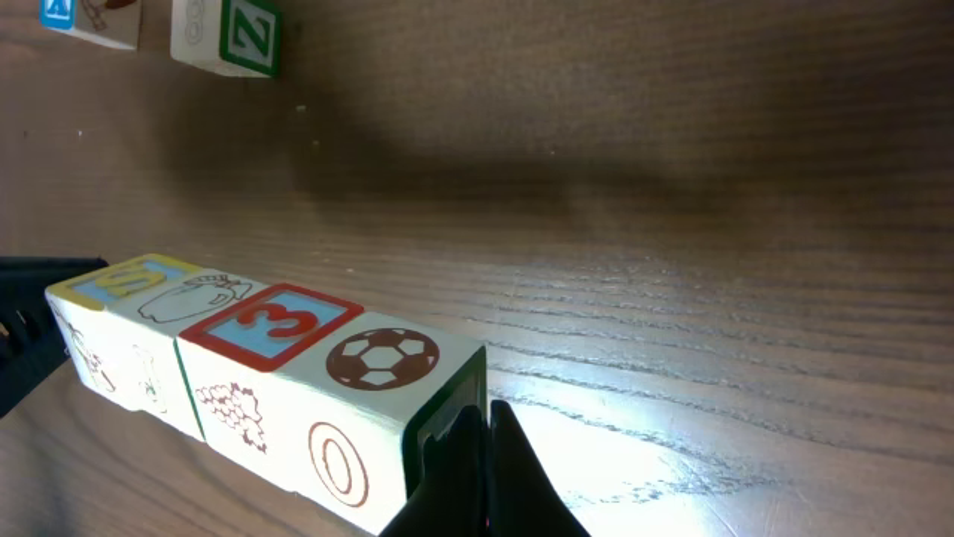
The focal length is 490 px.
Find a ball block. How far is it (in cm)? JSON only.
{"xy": [362, 381], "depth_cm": 9.1}
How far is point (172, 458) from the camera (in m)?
0.27
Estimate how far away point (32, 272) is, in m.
0.14
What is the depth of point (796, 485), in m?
0.14
